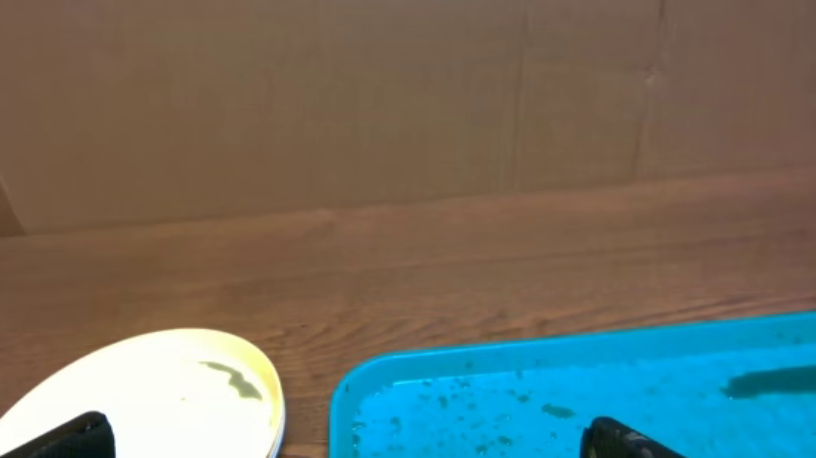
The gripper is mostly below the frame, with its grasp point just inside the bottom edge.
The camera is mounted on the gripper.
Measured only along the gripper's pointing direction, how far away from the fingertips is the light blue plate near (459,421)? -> Looks like 15.7 cm.
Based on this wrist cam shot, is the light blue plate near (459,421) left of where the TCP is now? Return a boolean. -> False
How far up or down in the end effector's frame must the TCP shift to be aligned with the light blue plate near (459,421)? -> Move the gripper 14.6 cm down.
